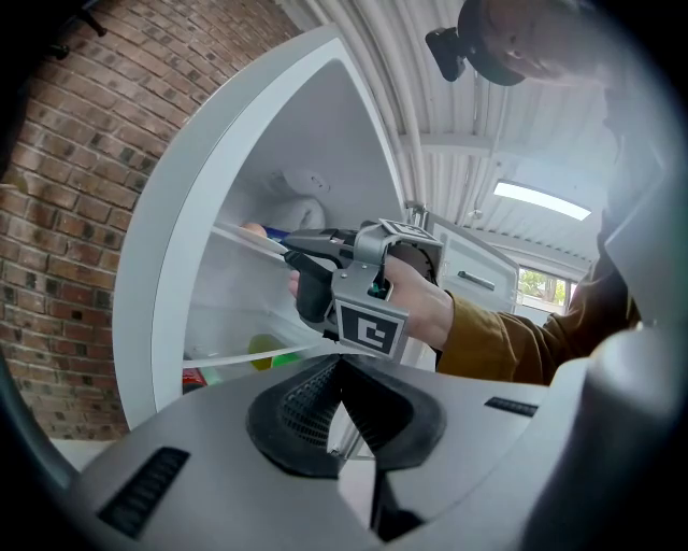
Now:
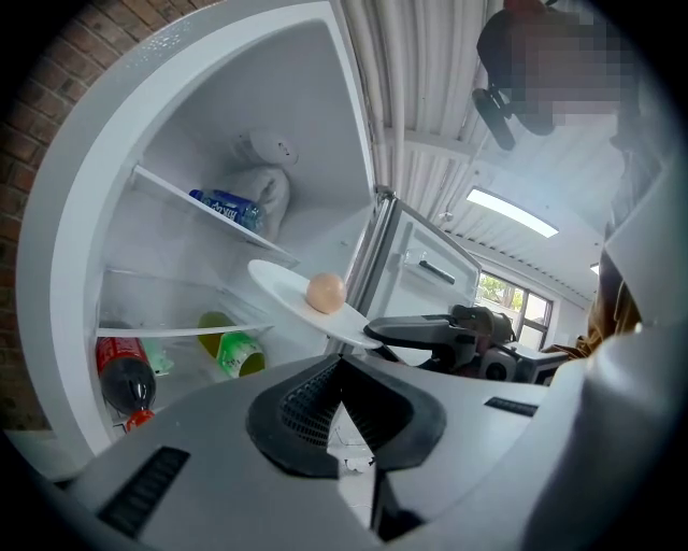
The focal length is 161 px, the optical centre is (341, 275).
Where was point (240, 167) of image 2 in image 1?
[275, 200]
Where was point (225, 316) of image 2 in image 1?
[274, 338]
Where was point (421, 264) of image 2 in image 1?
[460, 274]
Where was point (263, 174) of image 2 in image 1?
[299, 206]
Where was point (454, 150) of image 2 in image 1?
[471, 145]
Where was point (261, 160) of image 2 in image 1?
[295, 193]
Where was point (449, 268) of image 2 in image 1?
[488, 274]
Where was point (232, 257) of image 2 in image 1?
[276, 282]
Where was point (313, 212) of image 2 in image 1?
hidden
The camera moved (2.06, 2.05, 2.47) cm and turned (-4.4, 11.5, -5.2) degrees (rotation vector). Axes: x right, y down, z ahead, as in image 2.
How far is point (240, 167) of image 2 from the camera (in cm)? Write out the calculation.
Match in image 1: (275, 200)
Lens distortion: too large to triangulate
Depth by eye ~ 37.1 cm
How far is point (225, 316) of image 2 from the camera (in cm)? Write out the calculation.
Match in image 1: (274, 338)
Lens distortion: too large to triangulate
Depth by eye ~ 46.1 cm
